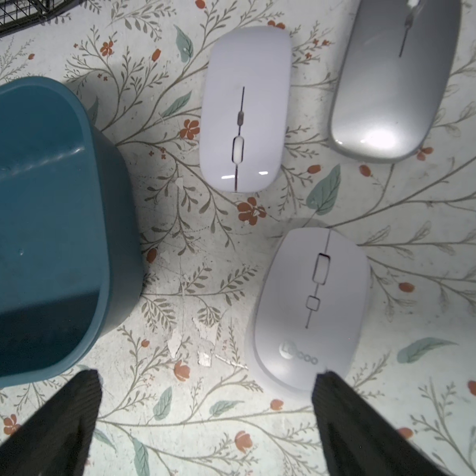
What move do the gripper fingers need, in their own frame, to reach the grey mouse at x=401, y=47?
11.0 cm to the right, 10.9 cm up and 12.1 cm forward

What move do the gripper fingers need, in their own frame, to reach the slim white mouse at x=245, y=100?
2.2 cm to the right, 8.3 cm up and 12.9 cm forward

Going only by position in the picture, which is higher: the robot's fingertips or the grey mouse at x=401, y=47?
the grey mouse at x=401, y=47

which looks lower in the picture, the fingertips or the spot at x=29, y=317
the fingertips

